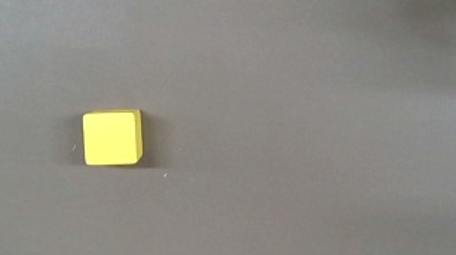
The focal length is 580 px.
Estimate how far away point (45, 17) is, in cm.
58.5
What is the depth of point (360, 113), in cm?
58.7
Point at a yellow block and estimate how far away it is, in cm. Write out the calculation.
Location: (112, 131)
Opposite edges: (83, 137), (141, 137)
Apparent size = 141 - 83 = 58 px
Physical size ~ 5.5 cm
Depth = focal length * physical size / apparent size = 580 * 5.5 / 58 = 55.0 cm
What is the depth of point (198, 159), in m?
0.597
